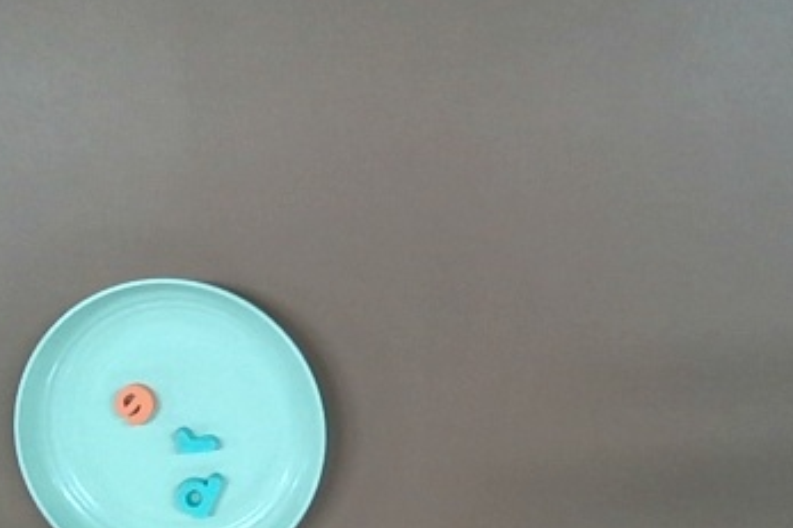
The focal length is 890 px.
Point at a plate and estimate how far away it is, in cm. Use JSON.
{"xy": [179, 490], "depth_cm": 58.1}
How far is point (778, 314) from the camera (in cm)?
55.8
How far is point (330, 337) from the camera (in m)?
0.570
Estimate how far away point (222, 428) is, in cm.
57.7
